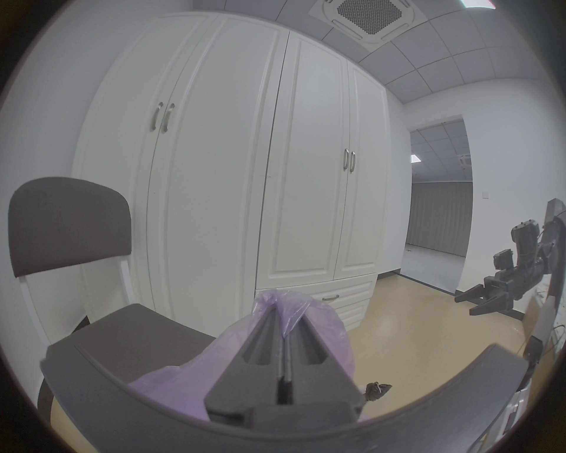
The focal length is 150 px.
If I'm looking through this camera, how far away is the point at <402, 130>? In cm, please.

172.3 cm

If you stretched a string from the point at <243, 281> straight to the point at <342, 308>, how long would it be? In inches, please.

24.3 in

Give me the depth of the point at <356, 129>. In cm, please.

67.7 cm

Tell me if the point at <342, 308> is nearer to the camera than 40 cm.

no

